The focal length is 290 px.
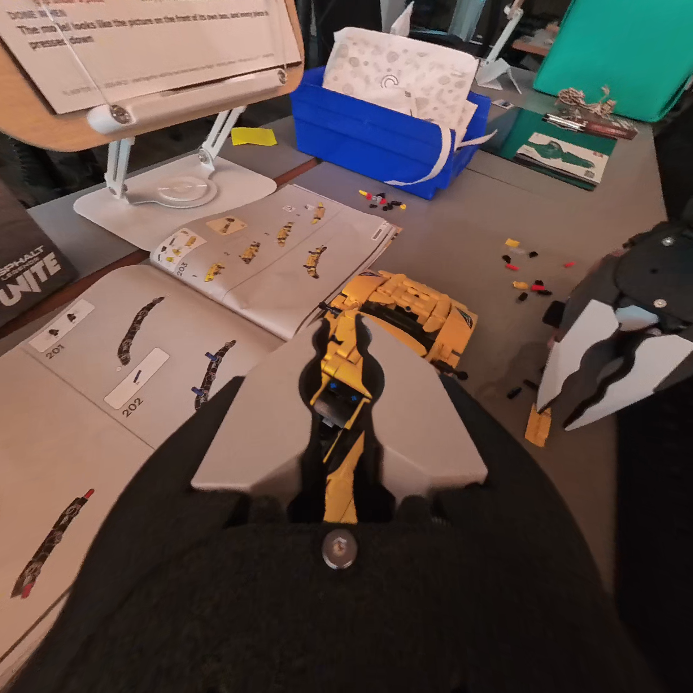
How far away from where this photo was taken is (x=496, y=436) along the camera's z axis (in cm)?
7.5

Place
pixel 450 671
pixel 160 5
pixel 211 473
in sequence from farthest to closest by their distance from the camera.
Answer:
pixel 160 5
pixel 211 473
pixel 450 671

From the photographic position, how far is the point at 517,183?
1.817ft

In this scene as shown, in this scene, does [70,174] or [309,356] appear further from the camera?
[70,174]

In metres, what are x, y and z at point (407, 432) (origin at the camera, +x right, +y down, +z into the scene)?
(0.016, 0.022, 0.076)

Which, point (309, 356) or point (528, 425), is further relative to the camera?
point (528, 425)

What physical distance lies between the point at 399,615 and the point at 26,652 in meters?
0.229

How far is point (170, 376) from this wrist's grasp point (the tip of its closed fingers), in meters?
0.170

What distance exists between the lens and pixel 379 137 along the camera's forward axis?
0.443 meters

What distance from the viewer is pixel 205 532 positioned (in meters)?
0.055

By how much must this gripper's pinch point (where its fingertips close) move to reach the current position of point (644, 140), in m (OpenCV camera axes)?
(0.840, -0.567, 0.668)

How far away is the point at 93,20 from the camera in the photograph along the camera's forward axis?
0.213 metres

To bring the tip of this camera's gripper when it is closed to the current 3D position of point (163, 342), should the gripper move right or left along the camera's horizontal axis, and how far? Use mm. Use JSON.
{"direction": "left", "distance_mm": 157}

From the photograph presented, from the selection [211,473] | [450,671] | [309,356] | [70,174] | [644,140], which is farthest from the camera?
[70,174]

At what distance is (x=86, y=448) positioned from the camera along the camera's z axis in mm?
205

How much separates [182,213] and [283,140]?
0.966 ft

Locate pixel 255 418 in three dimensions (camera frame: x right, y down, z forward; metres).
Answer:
(-0.025, 0.020, 0.079)

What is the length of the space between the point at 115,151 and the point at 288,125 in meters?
0.410

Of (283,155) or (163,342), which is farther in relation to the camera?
(283,155)

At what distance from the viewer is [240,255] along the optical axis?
32.6 cm

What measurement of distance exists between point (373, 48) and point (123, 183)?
1.490ft

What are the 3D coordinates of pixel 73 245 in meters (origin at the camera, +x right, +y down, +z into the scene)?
(-0.307, -0.114, 0.327)

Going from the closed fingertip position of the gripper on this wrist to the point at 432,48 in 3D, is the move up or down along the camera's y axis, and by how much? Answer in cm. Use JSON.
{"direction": "up", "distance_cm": 47.4}

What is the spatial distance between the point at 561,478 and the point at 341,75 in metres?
0.636

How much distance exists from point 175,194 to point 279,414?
43.3cm

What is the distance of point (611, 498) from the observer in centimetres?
22.9

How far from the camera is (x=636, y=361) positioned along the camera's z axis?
215mm
